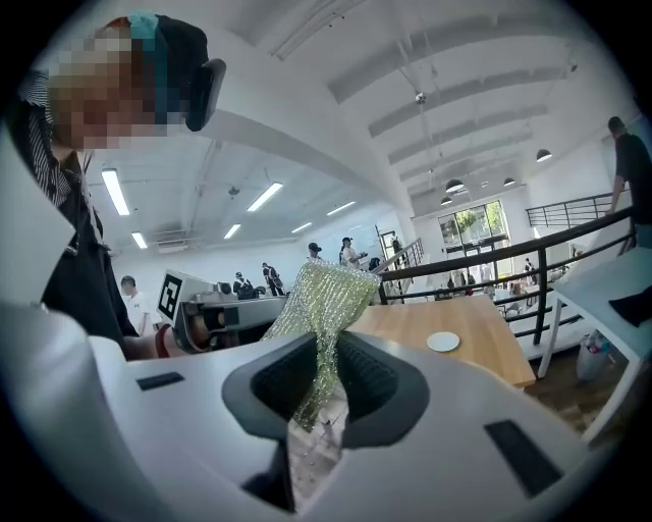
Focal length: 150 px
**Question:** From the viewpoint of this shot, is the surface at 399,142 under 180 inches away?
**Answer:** yes

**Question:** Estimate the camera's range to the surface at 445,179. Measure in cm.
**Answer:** Looks like 496.1 centimetres.

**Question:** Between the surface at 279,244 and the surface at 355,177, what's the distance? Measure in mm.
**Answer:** Estimated: 4990 millimetres.

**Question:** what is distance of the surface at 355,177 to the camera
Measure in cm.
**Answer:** Depth: 178.0 centimetres.

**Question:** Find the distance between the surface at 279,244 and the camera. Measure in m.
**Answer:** The surface at 279,244 sits about 6.183 metres away.

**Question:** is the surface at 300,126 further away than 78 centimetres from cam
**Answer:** yes

